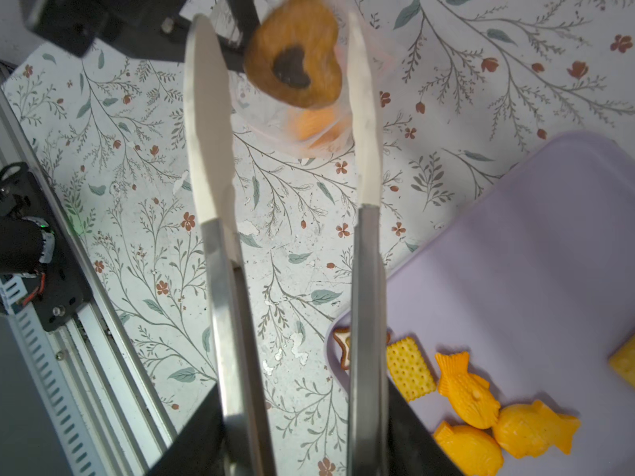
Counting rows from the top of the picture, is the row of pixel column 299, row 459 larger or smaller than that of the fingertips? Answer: Larger.
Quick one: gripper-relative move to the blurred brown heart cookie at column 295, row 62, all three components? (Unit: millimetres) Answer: 6 mm to the left; 100 mm up; 100 mm forward.
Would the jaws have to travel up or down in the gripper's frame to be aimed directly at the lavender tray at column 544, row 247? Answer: Down.
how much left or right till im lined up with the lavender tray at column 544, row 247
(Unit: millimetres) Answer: 214 mm to the right.
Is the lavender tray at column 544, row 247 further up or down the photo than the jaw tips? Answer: Up.
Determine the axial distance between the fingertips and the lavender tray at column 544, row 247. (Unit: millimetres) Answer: 147 mm.
